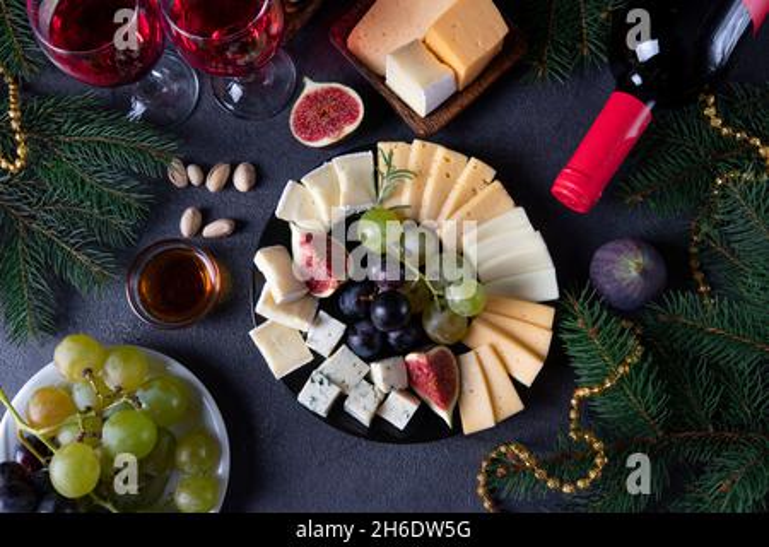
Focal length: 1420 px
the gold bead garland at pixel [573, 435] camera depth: 3.8 feet
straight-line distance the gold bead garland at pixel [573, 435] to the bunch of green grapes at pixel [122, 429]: 1.2 feet
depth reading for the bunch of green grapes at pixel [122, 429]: 3.7 feet
